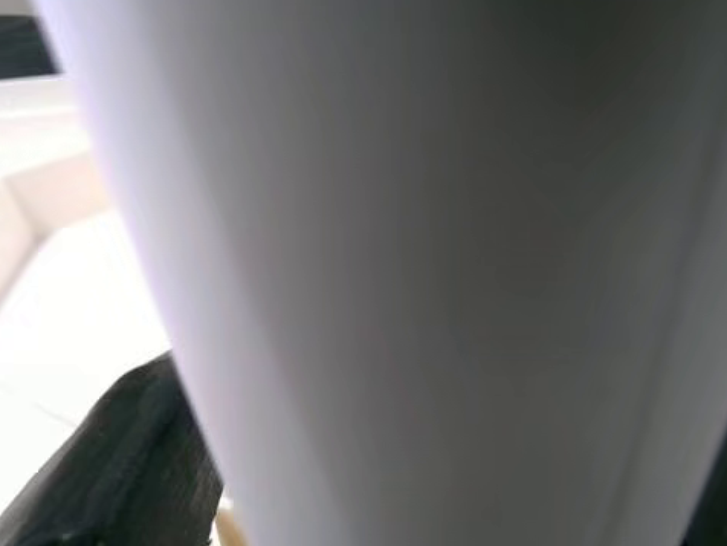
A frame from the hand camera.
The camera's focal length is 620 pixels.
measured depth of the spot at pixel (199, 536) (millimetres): 75
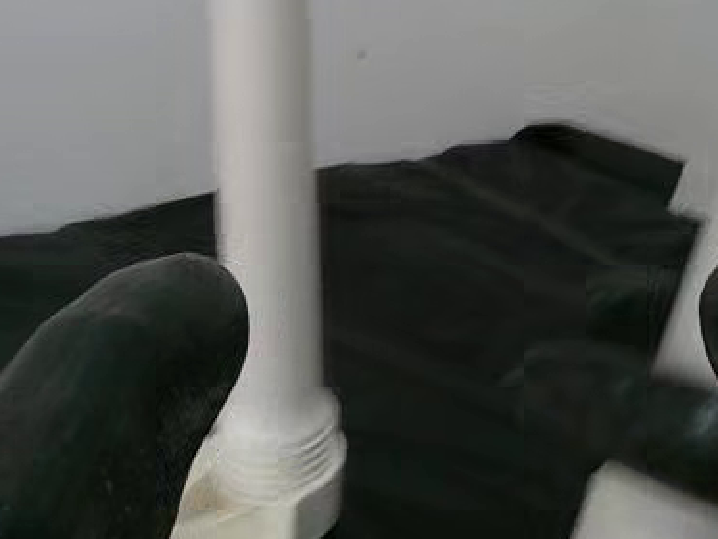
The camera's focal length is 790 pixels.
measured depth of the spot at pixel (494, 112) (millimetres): 787
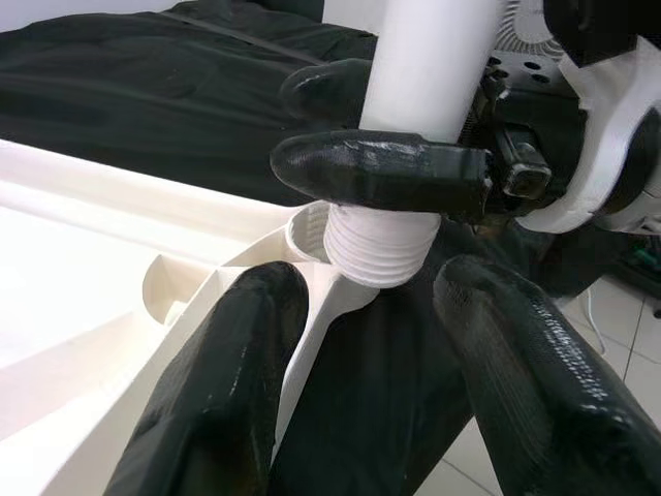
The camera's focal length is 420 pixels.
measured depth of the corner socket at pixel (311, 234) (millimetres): 229
